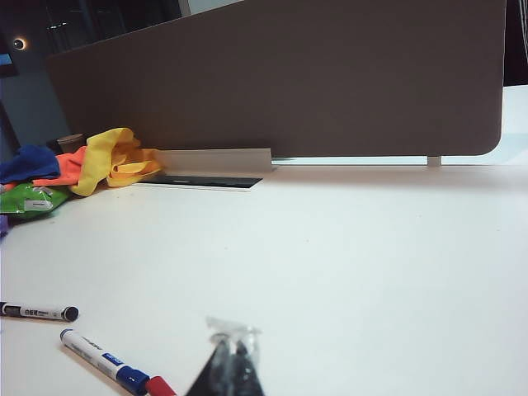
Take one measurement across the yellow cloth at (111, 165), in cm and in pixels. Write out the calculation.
Physical size ~ 13.7 cm
Edge pixels: (101, 133), (118, 186)
Apparent size = sqrt((118 - 101)**2 + (186 - 133)**2) = 56 px
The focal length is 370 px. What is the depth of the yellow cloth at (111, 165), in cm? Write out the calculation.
Distance = focal length * physical size / apparent size = 370 * 13.7 / 56 = 90.5 cm
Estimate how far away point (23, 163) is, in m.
0.879
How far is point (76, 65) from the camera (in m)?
1.047
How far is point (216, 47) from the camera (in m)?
0.795
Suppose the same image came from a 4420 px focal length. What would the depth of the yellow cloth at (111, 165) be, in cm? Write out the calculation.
Distance = focal length * physical size / apparent size = 4420 * 13.7 / 56 = 1081.3 cm
